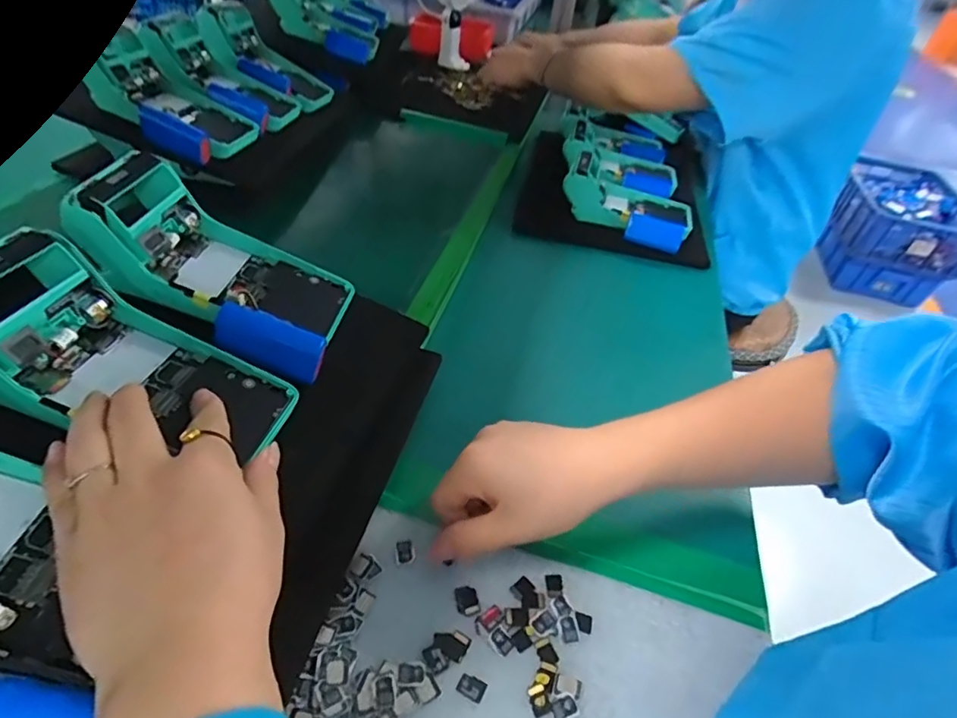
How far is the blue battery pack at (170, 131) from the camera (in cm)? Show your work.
Endpoints: (139, 118), (210, 154)
True size ≈ 8.2 cm
Size in the image = √((210 − 139)² + (154 − 118)²) = 80 px
Focal length ≈ 520 px
Depth = focal length × true size / size in the image = 520 × 8.2 / 80 = 53.3 cm
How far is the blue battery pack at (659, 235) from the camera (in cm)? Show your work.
Endpoints: (627, 223), (685, 239)
True size ≈ 7.3 cm
Size in the image = √((685 − 627)² + (239 − 223)²) = 60 px
Depth = focal length × true size / size in the image = 520 × 7.3 / 60 = 63.3 cm
